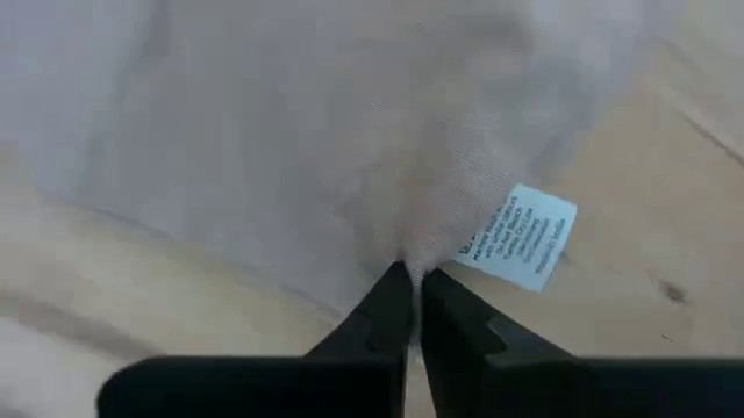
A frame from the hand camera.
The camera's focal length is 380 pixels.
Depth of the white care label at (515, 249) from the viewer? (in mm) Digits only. 112
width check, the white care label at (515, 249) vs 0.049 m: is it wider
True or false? False
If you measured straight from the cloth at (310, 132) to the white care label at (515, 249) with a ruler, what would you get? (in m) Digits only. 0.07
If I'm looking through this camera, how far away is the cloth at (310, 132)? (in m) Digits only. 0.10
